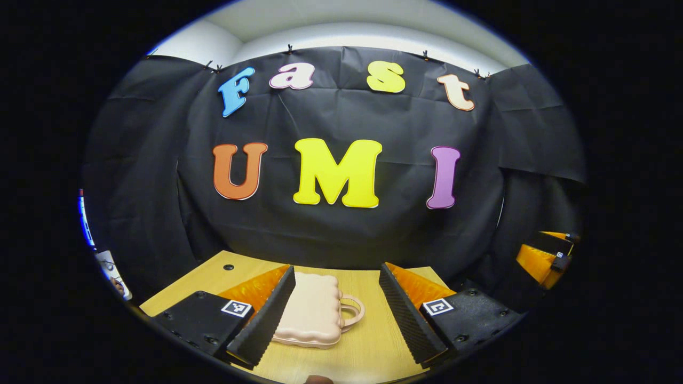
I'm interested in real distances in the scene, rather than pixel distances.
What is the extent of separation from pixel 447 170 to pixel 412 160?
176 millimetres

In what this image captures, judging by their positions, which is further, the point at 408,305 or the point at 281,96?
the point at 281,96

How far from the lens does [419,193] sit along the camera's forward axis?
2.131 ft

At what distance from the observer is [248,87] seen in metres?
0.606

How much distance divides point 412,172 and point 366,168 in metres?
0.193

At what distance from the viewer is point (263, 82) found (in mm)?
611

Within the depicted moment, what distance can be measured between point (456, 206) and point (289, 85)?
1001 millimetres

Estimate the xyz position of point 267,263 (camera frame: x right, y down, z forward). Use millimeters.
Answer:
(-344, 372, 681)

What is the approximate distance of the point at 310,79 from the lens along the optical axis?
1.978ft

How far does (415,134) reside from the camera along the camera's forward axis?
0.623 meters

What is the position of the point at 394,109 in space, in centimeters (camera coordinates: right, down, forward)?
(23.2, -41.4, 61.9)

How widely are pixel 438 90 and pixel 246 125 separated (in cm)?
95.7

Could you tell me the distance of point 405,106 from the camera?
0.614 m

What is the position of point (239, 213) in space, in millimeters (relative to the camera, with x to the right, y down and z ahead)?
(-465, 102, 675)

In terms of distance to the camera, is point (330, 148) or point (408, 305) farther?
point (330, 148)

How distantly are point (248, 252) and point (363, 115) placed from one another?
88.5 cm

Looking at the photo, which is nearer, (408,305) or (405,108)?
(408,305)

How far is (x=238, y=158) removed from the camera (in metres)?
0.653

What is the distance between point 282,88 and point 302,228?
73.1 centimetres

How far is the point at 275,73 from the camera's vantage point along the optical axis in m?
0.604

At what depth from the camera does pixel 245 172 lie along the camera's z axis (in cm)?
65.8
